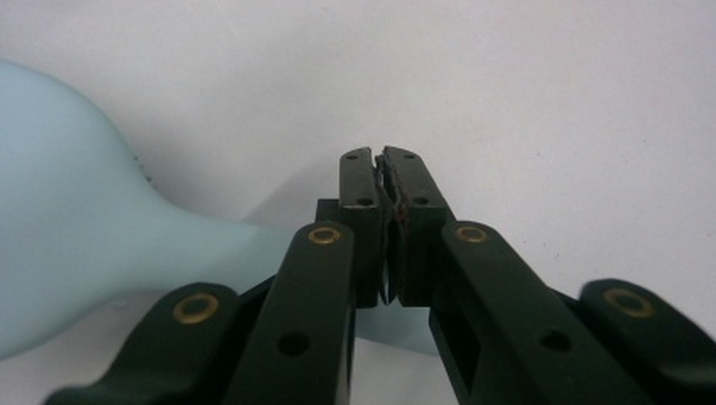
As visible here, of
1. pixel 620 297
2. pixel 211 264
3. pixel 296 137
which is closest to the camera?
pixel 620 297

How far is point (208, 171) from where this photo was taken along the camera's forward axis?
12.3 cm

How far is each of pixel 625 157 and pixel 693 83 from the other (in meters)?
0.048

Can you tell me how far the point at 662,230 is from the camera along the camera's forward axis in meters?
0.141

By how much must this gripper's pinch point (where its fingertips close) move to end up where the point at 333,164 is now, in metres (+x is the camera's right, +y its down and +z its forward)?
(-0.013, -0.009, 0.021)

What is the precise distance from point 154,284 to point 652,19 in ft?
0.704

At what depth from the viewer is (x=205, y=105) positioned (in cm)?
12.6

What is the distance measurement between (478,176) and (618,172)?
0.190ft

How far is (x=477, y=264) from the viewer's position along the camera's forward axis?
69 mm

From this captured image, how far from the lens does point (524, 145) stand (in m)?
0.139

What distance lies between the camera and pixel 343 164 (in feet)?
0.334

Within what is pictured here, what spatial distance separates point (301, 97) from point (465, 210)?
71mm

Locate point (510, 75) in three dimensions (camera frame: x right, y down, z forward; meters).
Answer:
(0.059, -0.050, 0.142)

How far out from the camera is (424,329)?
120mm

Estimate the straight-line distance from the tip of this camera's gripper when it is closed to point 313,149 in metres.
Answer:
0.032

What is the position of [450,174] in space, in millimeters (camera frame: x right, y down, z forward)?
(33, -10, 133)

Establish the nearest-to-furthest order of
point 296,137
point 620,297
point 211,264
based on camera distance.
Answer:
point 620,297, point 211,264, point 296,137

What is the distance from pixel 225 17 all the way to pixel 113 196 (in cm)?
7.5

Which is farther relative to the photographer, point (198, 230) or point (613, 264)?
point (613, 264)

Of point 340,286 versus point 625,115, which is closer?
point 340,286

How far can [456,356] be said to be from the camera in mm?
74

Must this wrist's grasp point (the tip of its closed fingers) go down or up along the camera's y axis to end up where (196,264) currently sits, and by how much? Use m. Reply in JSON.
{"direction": "down", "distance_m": 0.022}

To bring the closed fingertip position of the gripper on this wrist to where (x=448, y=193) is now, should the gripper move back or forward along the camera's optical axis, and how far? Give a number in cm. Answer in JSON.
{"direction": "forward", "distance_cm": 2.4}

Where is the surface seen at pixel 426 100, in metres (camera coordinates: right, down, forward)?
(0.025, -0.038, 0.136)

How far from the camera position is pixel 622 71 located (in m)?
0.149

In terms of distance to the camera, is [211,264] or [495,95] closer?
[211,264]

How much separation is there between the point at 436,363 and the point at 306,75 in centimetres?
11.0
